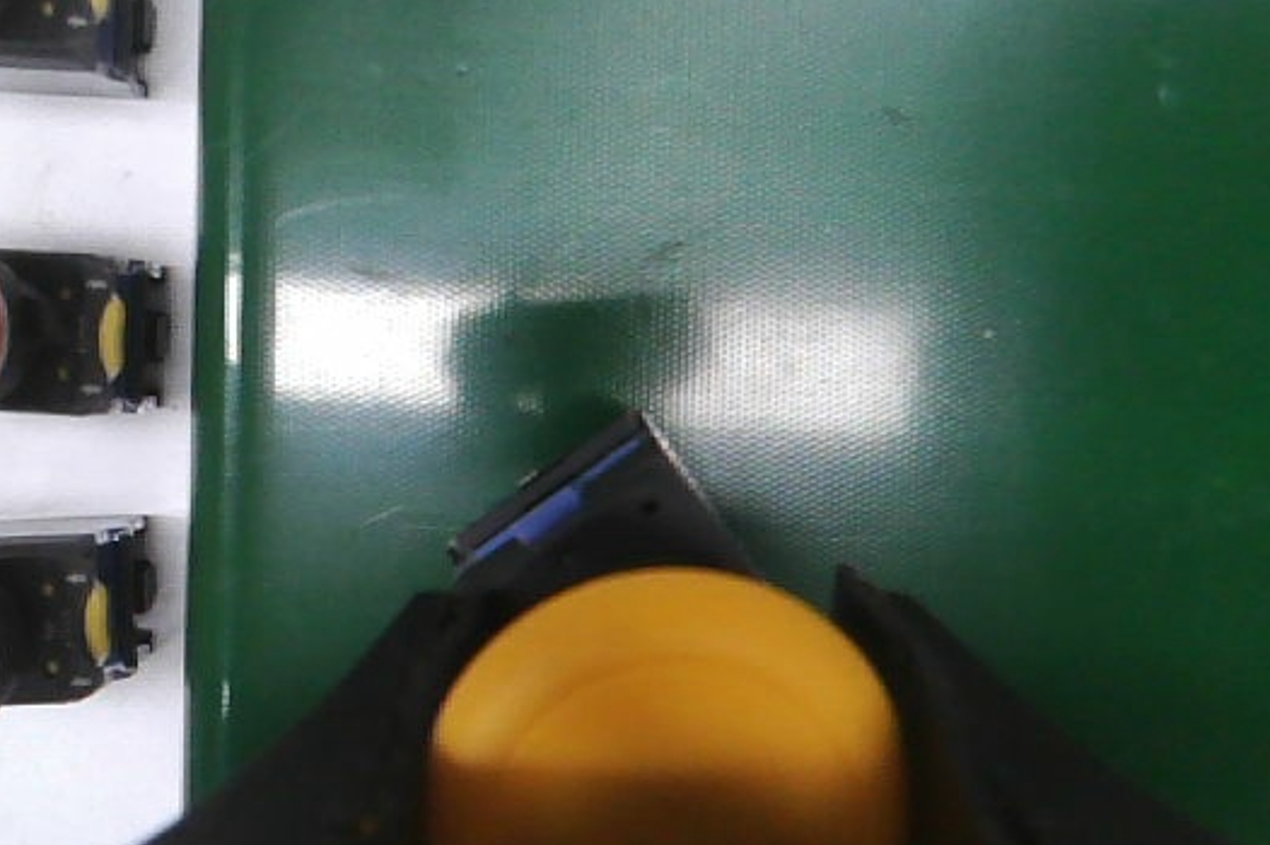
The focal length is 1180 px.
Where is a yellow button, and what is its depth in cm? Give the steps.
Pixel: (667, 766)
Edge pixels: (430, 801), (904, 801)
Size in the image = 904 - 430 = 474 px
True size ~ 3.9 cm
Distance from the camera = focal length * true size / size in the image = 1180 * 3.9 / 474 = 9.7 cm
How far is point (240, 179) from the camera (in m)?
0.17
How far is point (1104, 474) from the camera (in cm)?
17.8
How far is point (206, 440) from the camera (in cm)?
17.5
